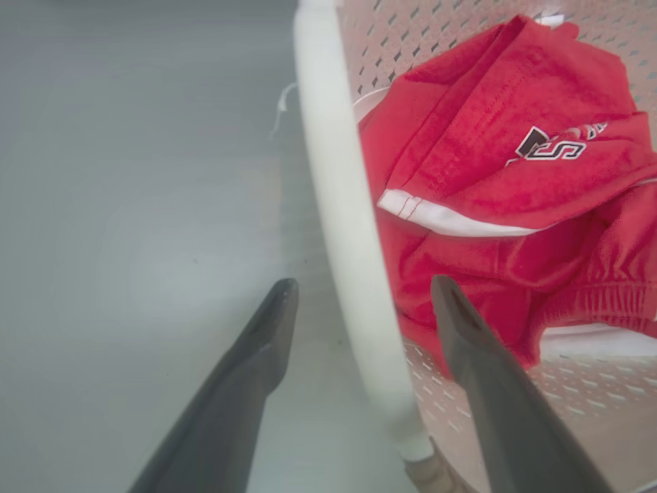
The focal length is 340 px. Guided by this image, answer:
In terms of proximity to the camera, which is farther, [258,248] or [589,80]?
[258,248]

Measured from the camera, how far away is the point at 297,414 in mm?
219

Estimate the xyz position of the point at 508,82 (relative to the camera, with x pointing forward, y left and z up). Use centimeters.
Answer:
(16.2, -9.1, 8.4)

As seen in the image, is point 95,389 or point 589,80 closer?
point 589,80

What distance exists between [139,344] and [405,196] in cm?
18.9

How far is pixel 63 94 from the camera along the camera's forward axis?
8.67 inches

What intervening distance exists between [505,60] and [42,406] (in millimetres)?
334

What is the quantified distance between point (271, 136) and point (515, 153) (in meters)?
0.150

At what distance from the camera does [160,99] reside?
0.226 metres

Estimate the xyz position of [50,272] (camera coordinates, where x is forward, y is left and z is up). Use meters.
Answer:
(0.221, 0.168, -0.016)

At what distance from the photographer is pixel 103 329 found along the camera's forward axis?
0.732 feet

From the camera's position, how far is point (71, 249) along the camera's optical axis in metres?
0.222

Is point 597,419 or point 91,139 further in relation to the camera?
point 91,139

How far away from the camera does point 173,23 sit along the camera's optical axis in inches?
8.90

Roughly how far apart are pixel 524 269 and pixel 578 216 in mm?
38

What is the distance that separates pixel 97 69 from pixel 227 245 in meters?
0.131

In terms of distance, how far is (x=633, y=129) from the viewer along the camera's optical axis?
0.527 ft

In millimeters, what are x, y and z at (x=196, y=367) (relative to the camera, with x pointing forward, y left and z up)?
(226, 84, -79)

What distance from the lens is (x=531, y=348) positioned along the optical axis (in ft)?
0.590

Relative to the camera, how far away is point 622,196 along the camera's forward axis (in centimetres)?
14.5

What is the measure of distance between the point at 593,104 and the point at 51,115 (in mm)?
310
